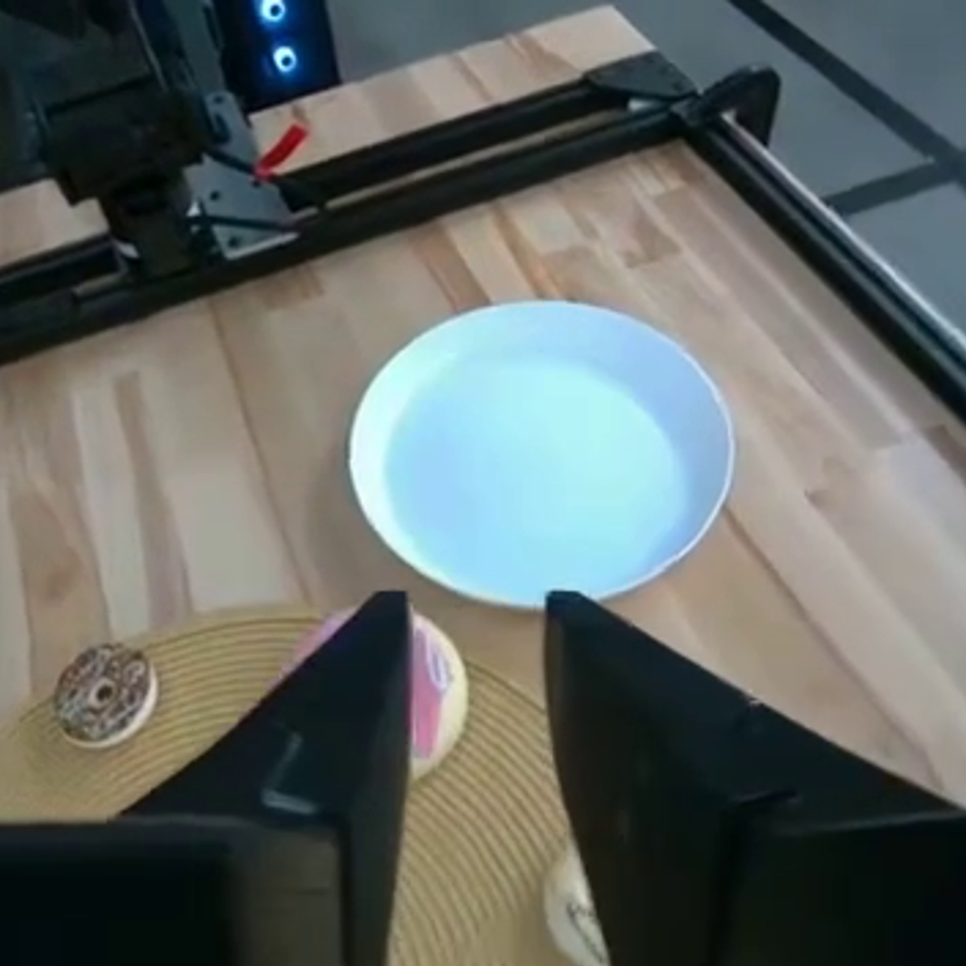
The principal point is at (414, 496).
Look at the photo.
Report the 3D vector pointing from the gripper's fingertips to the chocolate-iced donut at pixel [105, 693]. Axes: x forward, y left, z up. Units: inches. [11.9, 5.9, -3.0]
